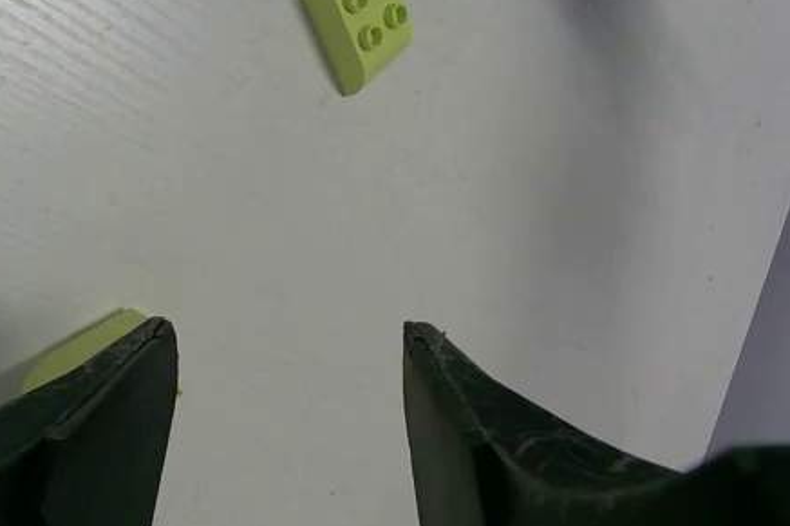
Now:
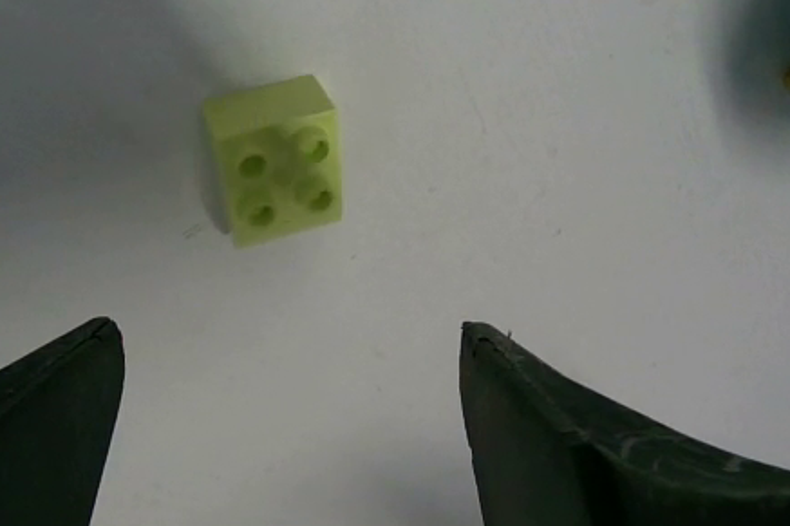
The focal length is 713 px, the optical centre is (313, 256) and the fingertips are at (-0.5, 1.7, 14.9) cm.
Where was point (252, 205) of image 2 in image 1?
[367, 30]
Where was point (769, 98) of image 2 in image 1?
out of view
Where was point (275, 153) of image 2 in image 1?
out of view
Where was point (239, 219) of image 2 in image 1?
[362, 50]
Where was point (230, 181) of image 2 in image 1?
[351, 17]
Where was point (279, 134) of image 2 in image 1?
out of view
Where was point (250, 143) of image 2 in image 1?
out of view
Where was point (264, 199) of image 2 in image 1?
[374, 22]
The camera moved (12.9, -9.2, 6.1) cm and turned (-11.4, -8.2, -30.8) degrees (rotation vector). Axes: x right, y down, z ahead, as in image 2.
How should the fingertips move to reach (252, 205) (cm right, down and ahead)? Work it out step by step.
In image 1: (367, 30)
Lens distortion: small
Corrected for the turn = (367, 30) rotated by (11.4, 8.2, 30.8) degrees = (638, -45)
Parallax in x = 638 - 252 = 386 px
Pixels from centre = 638 - 313 = 325 px
Depth = (focal length * move right - pixels from centre * move ahead) / parallax = (713 * 12.9 - 325 * 6.1) / 386 = (9197.7 - 1982.5) / 386 = 7215.2 / 386 = 18.7 cm
Right of the camera = (x - centre x) * depth / focal length = (252 - 313) * 18.7 / 713 = -1.6 cm
Down from the camera = (y - centre y) * depth / focal length = (205 - 256) * 18.7 / 713 = -1.3 cm
Offset = (right, down, depth) - fingertips = (-1.6, -1.3, 18.7) - (-0.5, 1.7, 14.9) = (-1.1, -3.0, 3.8) cm
Is that point where the fingertips would close? no
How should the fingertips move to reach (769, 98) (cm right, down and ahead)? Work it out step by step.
In image 1: out of view, so can't triangulate
Depth: about 25.3 cm
Right of the camera: about 16.4 cm
Down from the camera: about -5.7 cm
Offset = (right, down, depth) - fingertips = (16.4, -5.7, 25.3) - (-0.5, 1.7, 14.9) = (16.9, -7.4, 10.4) cm
Is that point where the fingertips would close? no
